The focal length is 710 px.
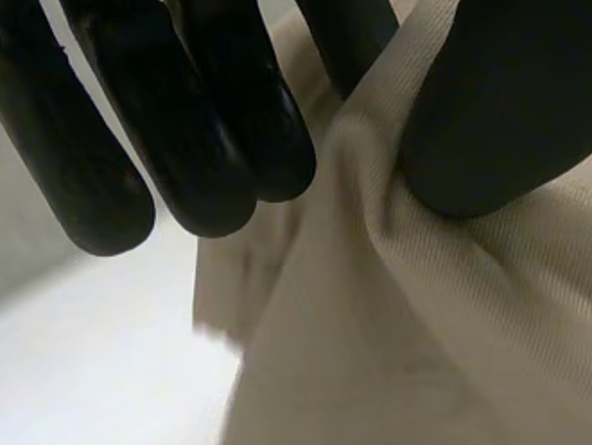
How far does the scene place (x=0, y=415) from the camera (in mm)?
412

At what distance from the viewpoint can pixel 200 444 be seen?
12.63 inches

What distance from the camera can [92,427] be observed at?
364 mm

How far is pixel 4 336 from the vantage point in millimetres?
530

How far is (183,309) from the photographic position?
18.27 inches

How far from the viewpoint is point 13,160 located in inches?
23.84

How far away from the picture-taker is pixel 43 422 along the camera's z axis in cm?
38.6

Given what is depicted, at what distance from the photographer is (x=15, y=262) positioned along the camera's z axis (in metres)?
0.608

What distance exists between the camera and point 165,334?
0.437 meters
